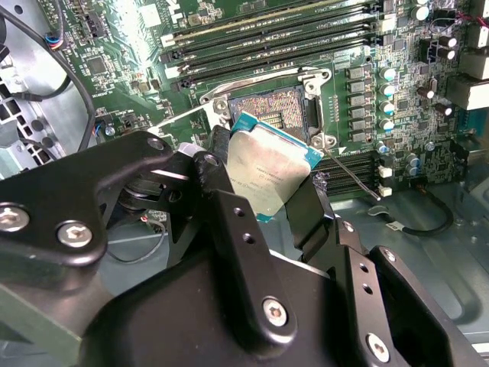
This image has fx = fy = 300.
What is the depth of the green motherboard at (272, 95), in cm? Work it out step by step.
True size ≈ 27.8 cm
Endpoints: (92, 95), (445, 95)
Size in the image = 445 - 92 = 353 px
Distance from the camera = focal length · true size / size in the image = 300 · 27.8 / 353 = 23.6 cm
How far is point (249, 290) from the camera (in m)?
0.064
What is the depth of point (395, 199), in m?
0.274
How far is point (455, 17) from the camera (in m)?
0.198
